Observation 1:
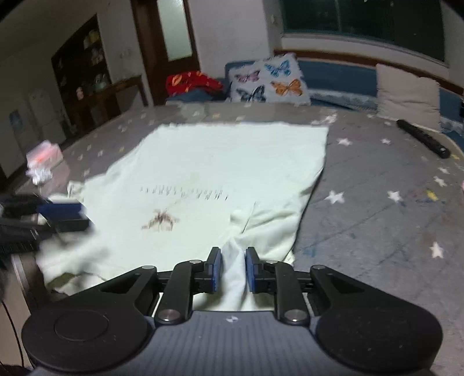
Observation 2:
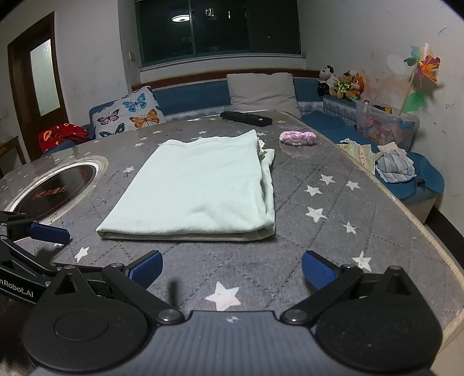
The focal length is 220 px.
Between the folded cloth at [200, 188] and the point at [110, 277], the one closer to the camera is the point at [110, 277].
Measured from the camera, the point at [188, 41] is 2.06 m away.
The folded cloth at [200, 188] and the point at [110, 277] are 0.17 m apart.
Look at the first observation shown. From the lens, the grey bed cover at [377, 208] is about 0.22 m away.
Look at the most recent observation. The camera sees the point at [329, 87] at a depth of 1.67 m.
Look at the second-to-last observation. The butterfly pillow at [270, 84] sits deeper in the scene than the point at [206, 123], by 0.97 m.
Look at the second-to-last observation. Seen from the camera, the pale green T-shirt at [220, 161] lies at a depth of 0.34 m.
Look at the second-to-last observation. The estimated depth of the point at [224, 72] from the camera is 1.94 m.
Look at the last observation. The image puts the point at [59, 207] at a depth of 0.28 m.
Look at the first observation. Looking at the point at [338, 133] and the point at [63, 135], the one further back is the point at [63, 135].
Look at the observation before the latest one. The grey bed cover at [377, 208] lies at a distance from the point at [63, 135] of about 5.19 m.
